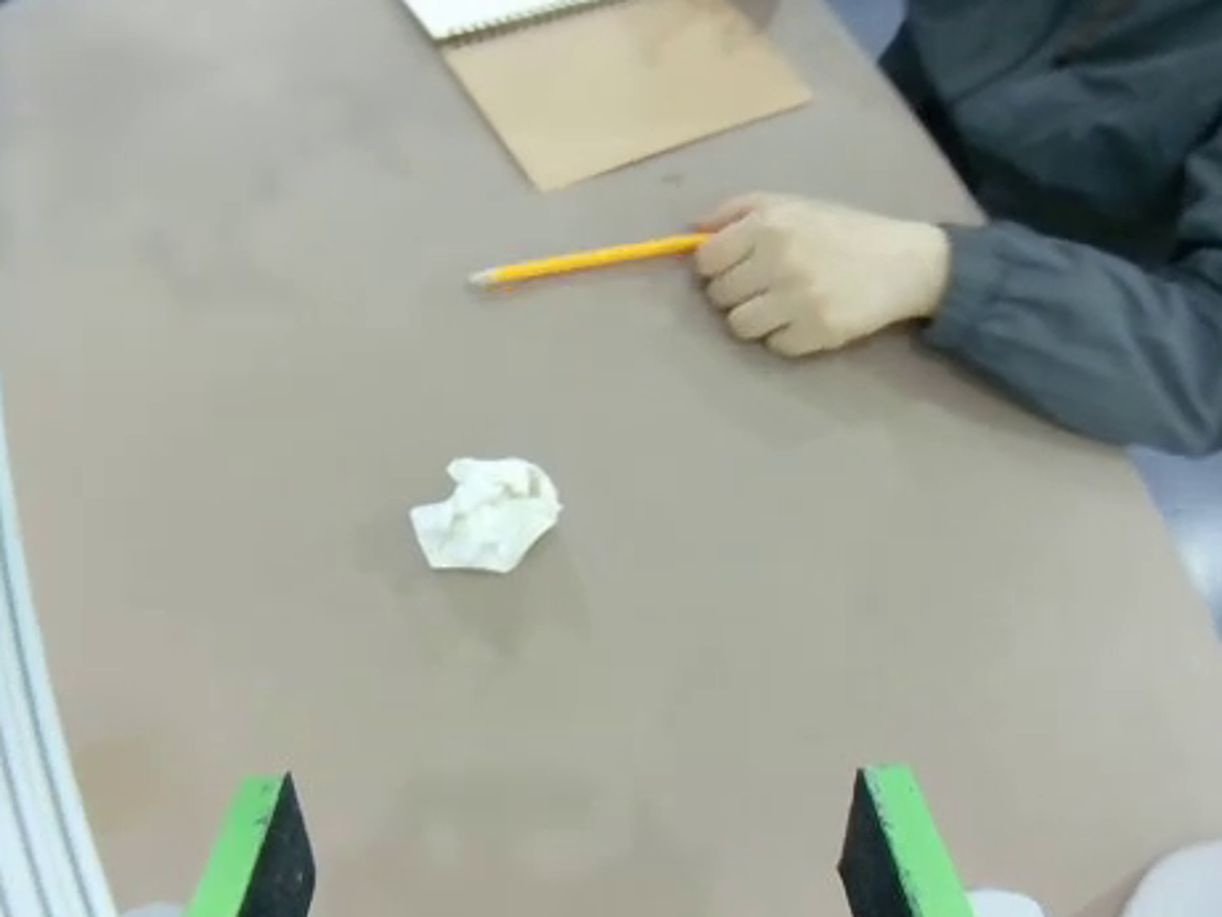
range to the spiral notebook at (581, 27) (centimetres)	58.5
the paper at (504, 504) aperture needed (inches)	2.6
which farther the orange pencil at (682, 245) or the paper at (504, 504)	orange pencil
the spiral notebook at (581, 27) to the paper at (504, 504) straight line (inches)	14.2
